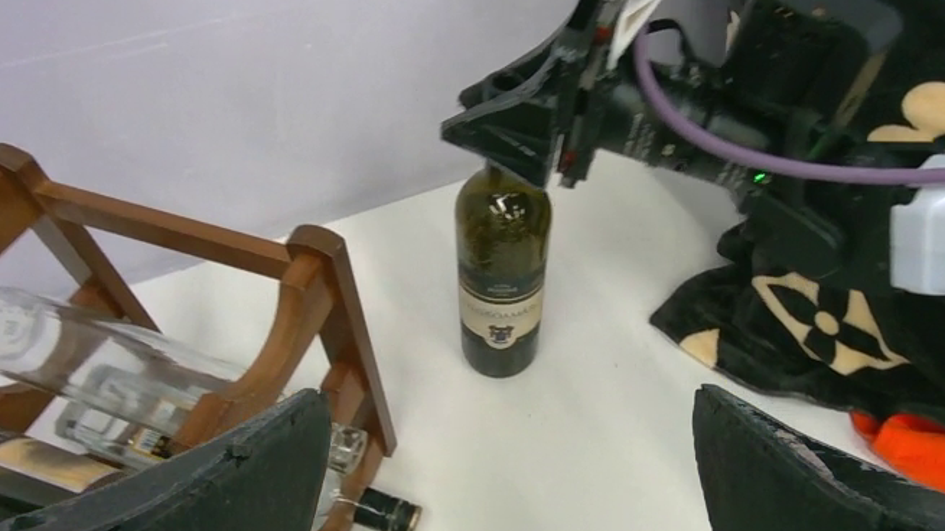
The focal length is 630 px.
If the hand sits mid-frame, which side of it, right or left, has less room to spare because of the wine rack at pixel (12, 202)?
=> left
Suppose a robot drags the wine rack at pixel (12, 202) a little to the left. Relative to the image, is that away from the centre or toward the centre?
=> away from the centre
